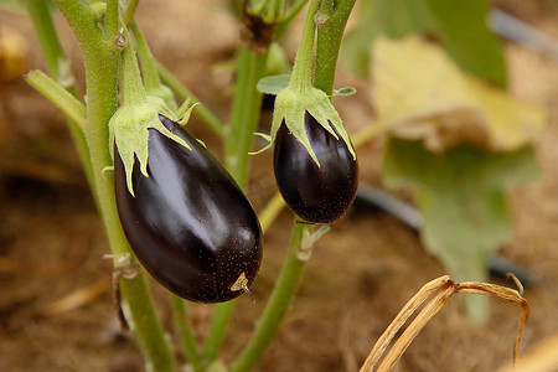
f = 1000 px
how far between the eggplant @ (189, 220) and the spiky calyx sepal @ (296, 112)
Reply in plain English.

My estimate is 9.7 cm.

Find the distance between the spot at (177, 148) and the green branch @ (57, 96). Reply in plain English.

Around 9.9 cm.

Give the 3D distance separating the spot at (195, 239) and the spot at (66, 102). Reply in plain English.

Best guess: 13.4 cm.

Depth to the spiky calyx sepal @ (296, 112), please. Reply in plain English.

About 61.6 cm.

